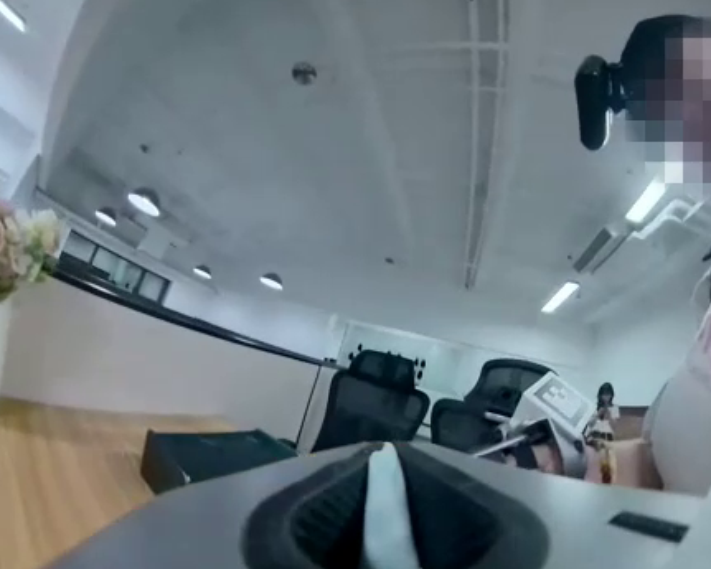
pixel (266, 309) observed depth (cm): 609
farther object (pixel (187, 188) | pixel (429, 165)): pixel (187, 188)
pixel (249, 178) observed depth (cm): 394
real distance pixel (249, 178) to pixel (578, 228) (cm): 491
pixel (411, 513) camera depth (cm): 7
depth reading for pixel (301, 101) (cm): 257
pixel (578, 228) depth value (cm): 253
